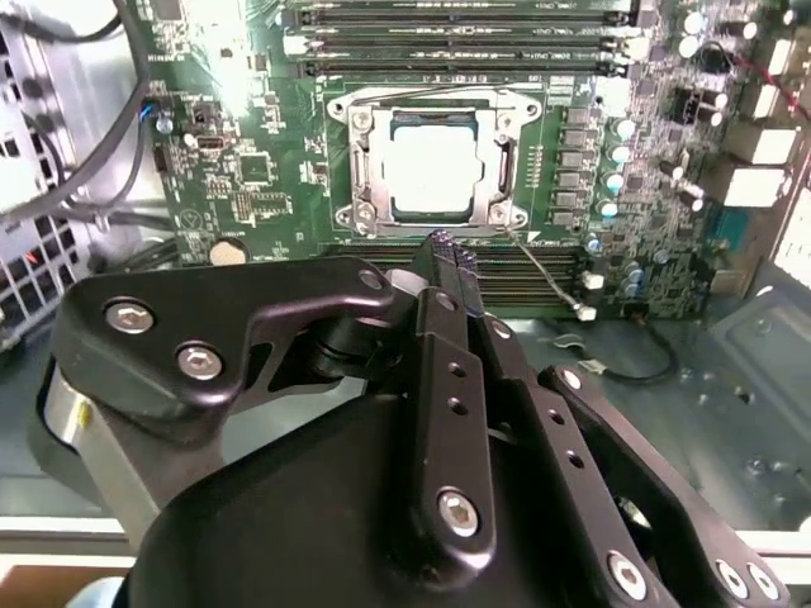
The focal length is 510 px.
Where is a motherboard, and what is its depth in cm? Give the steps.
Pixel: (592, 139)
Edges: (155, 158), (792, 158)
Apparent size = 792 - 155 = 637 px
Physical size ~ 30.2 cm
Depth = focal length * physical size / apparent size = 510 * 30.2 / 637 = 24.2 cm
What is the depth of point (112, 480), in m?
0.07
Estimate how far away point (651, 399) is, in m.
0.24
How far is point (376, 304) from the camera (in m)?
0.11
